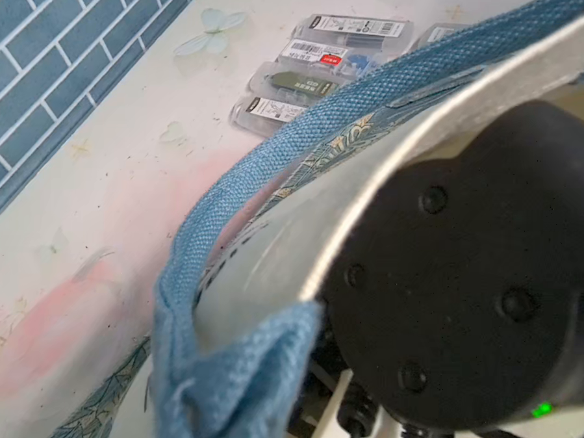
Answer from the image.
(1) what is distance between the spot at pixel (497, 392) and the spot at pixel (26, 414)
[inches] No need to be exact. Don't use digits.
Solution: Sixteen inches
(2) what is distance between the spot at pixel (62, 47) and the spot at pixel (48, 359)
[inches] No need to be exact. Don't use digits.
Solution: Fifteen inches
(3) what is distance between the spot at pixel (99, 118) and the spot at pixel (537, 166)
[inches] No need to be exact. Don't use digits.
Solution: Twenty-three inches
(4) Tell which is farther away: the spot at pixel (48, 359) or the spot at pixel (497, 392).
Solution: The spot at pixel (48, 359)
